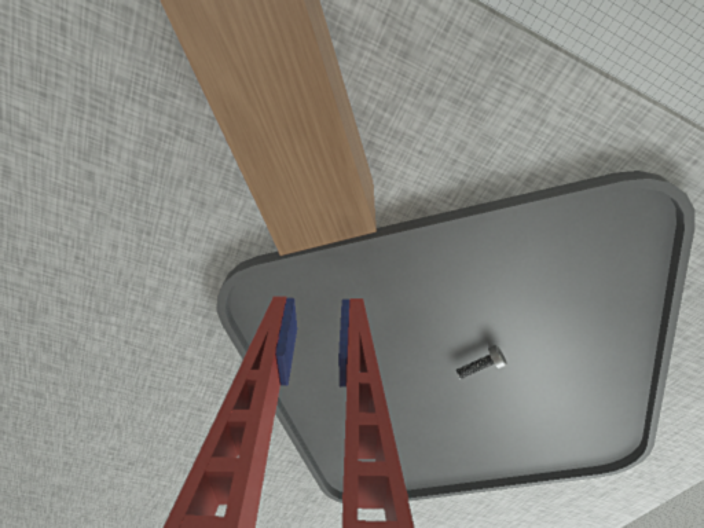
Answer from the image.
Need depth of the spot at x=638, y=222 from the camera. Reply in plain English.
Answer: Looking through the camera, the spot at x=638, y=222 is about 24.4 cm away.
The bolt at x=483, y=362 vs the spot at x=671, y=101: is the first one farther from the camera?
Answer: Nope
the depth at the block at x=282, y=114? Reply in plain English.
Answer: The block at x=282, y=114 is at a depth of 16.5 cm.
What is the distance between the bolt at x=483, y=362 and the tray at x=475, y=290, measured point to point? Reply in plain English.
Answer: Going straight from the bolt at x=483, y=362 to the tray at x=475, y=290 covers 5.7 cm.
As seen in the photo, which lies farther from the camera: the tray at x=475, y=290 or the spot at x=545, y=384? Reply in plain English.
Answer: Depth comparison of the tray at x=475, y=290 and the spot at x=545, y=384: the farther is the spot at x=545, y=384.
Range to the spot at x=437, y=479? Reply in plain English.
Answer: From the viewpoint of this photo, the spot at x=437, y=479 is 39.7 cm away.
